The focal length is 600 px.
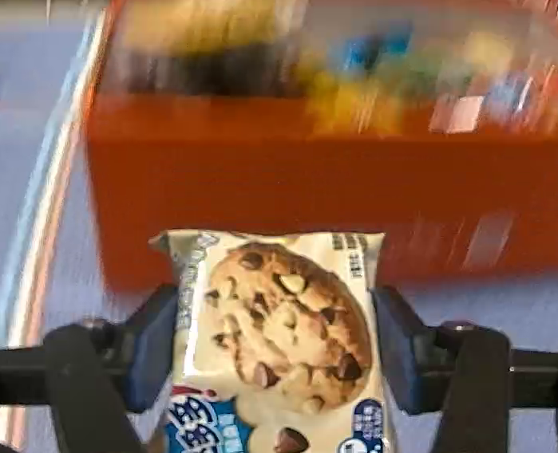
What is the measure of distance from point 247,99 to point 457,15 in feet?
0.66

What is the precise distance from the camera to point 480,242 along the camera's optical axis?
282 mm

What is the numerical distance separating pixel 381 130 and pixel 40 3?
147.6 cm

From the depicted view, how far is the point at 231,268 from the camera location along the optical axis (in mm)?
139

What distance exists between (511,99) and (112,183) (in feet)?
0.62

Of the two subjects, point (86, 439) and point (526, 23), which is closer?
point (86, 439)

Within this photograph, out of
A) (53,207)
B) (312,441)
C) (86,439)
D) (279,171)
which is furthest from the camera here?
(53,207)

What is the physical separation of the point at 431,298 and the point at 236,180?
0.406 ft

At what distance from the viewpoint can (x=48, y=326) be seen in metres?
0.27

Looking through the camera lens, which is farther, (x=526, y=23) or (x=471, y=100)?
(x=526, y=23)

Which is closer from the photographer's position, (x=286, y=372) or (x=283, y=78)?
(x=286, y=372)

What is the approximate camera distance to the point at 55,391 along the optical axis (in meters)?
0.08

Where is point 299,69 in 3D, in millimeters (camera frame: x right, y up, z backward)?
(9, 70, -260)

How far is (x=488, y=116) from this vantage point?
271 millimetres

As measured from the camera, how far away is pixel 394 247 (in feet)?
0.90

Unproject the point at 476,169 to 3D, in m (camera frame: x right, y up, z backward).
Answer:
(0.086, 0.024, -0.248)

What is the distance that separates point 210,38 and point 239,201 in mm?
68

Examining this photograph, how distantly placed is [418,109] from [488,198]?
0.06 metres

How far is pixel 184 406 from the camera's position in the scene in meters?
0.12

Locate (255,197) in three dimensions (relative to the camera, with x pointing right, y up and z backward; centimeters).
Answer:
(-1.0, 1.2, -24.5)

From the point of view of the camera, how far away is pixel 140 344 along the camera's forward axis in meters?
0.11

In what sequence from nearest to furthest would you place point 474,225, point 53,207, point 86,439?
point 86,439 → point 474,225 → point 53,207

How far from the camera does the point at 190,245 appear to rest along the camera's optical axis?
5.67 inches
